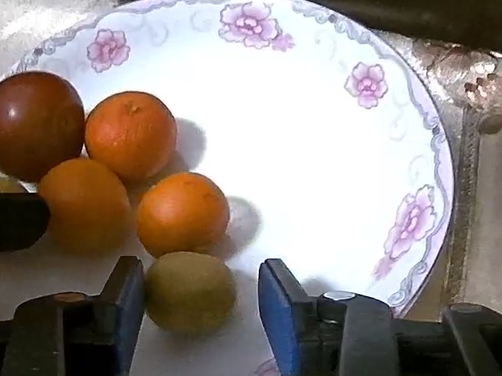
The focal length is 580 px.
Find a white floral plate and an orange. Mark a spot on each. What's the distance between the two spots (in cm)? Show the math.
White floral plate: pixel (323, 142), depth ≈ 21.5 cm
Orange: pixel (131, 128), depth ≈ 20.3 cm
Offset in the image plane ≈ 7.0 cm
Depth offset = 21.5 - 20.3 = 1.2 cm
Distance = √(offset in the image plane² + depth offset²) = √(7.0² + 1.2²) = 7.1 cm
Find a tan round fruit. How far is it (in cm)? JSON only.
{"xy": [192, 298], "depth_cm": 15.7}
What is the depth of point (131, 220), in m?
0.201
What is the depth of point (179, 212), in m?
0.178
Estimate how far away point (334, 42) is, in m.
0.225
